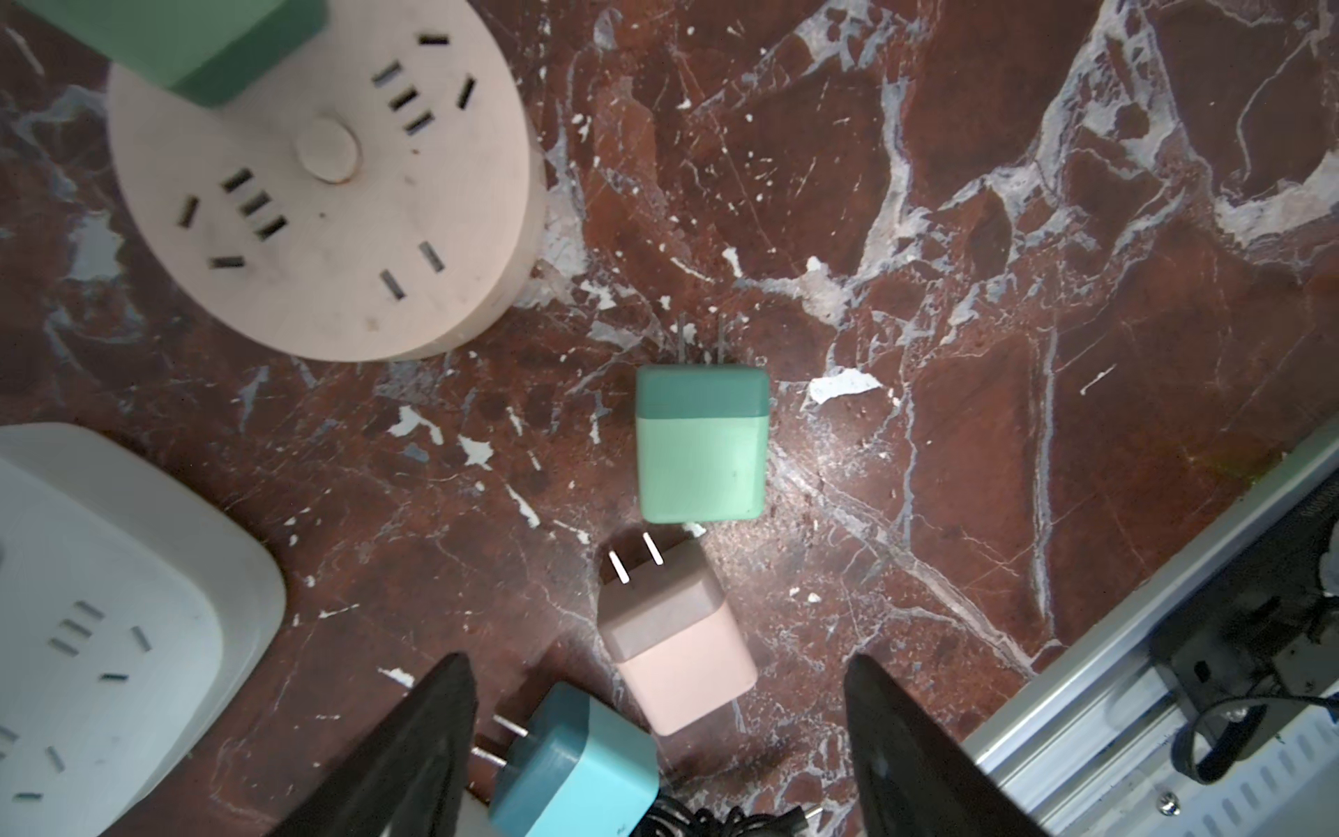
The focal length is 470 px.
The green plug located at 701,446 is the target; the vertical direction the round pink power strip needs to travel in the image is down.
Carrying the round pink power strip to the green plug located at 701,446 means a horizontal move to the right in the frame.
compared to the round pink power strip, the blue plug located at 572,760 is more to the right in this shot.
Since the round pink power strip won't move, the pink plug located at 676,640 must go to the left in the image to meet it.
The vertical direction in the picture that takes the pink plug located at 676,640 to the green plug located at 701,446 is up.
